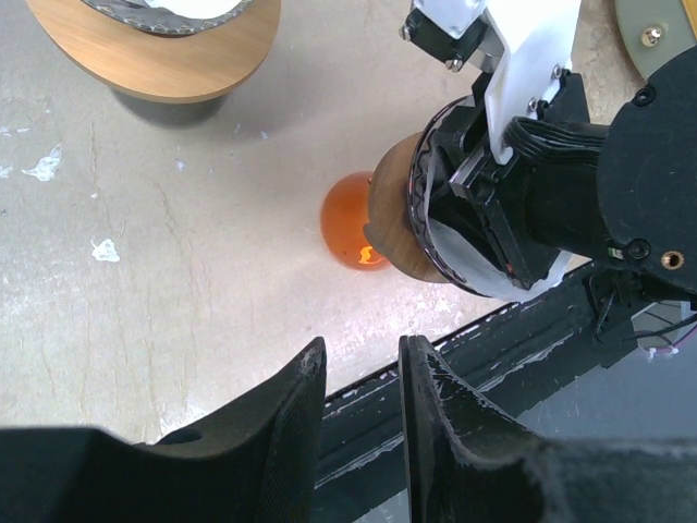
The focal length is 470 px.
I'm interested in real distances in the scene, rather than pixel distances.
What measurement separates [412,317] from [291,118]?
212 mm

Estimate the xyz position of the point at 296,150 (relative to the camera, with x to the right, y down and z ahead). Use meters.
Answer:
(-0.044, -0.095, 0.412)

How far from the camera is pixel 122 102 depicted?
369 millimetres

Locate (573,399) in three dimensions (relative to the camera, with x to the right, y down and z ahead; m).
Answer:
(0.253, 0.155, 0.501)

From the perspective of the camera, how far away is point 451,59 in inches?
6.36

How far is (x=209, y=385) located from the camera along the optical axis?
1.276ft

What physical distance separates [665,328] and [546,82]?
19.50 inches

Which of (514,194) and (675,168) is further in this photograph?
(514,194)

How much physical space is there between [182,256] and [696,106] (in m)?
0.35

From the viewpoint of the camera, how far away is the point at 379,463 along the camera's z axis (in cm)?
42.6

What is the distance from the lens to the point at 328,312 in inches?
16.57

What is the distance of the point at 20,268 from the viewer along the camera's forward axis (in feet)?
1.15

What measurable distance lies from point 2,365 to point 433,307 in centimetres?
34.1

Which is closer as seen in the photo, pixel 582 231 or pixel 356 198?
pixel 582 231

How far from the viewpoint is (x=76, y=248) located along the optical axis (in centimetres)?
36.0

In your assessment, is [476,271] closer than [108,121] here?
Yes

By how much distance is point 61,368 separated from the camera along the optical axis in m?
0.36
